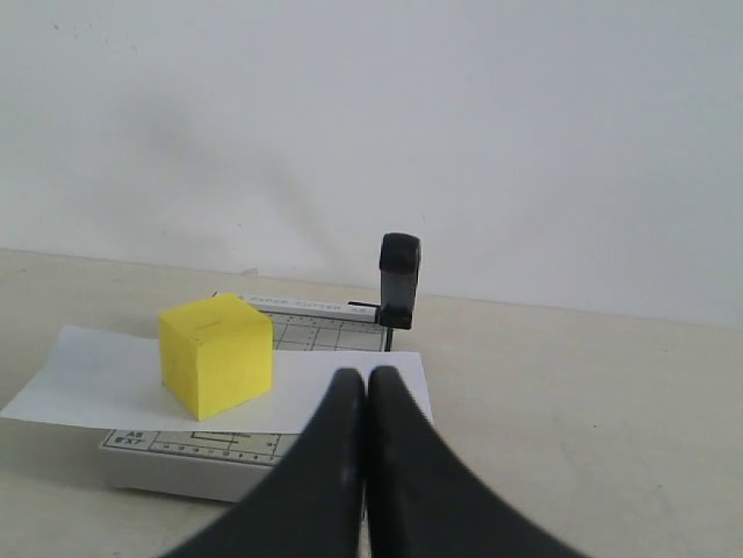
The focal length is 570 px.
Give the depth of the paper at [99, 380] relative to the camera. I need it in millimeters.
444 mm.
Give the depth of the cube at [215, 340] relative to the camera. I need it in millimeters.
395 mm.
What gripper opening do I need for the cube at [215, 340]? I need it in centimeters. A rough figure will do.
9 cm.
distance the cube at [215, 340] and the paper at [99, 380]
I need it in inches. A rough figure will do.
5 in.
